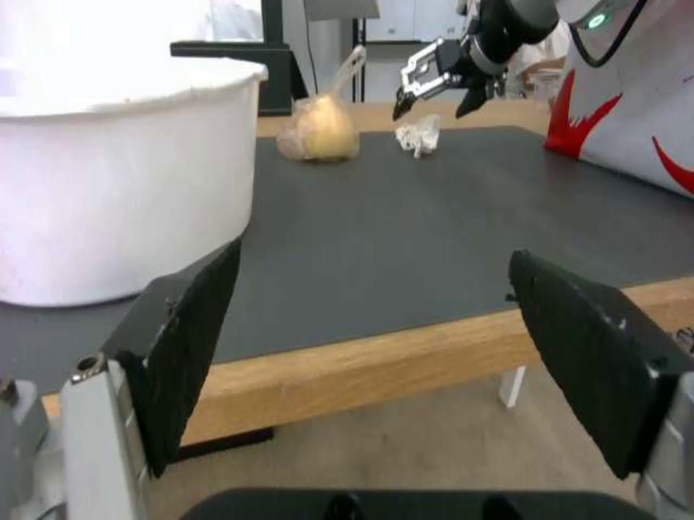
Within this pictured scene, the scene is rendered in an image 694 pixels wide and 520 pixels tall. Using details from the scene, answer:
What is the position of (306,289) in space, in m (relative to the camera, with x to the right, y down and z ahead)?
(-0.027, 0.014, 0.230)

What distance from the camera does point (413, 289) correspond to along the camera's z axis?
0.773ft

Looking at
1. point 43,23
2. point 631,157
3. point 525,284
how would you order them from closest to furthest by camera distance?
1. point 525,284
2. point 631,157
3. point 43,23

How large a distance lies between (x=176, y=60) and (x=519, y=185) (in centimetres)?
37.4

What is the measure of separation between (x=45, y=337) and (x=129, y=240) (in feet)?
0.19

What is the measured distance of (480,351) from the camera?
203 millimetres

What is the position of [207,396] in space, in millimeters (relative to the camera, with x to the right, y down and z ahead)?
(-67, 49, 167)

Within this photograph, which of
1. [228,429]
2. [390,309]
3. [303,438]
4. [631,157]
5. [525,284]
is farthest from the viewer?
[303,438]

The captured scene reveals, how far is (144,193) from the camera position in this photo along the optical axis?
0.651 ft

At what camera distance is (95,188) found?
0.18m

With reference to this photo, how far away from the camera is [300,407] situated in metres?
0.18

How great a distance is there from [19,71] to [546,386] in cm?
147.9

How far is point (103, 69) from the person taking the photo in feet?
1.06

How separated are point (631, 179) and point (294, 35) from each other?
2661mm

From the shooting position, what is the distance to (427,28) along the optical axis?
274.1 cm

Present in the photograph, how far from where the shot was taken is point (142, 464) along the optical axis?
0.250 feet

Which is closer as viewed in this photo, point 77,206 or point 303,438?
point 77,206

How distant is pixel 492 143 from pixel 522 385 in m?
0.97

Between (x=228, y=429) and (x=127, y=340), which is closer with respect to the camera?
(x=127, y=340)

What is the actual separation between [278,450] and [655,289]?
1.00 m

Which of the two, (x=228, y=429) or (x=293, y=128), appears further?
(x=293, y=128)

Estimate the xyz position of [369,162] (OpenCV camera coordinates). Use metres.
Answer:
(0.028, -0.094, 0.446)

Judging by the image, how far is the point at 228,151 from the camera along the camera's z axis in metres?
0.23
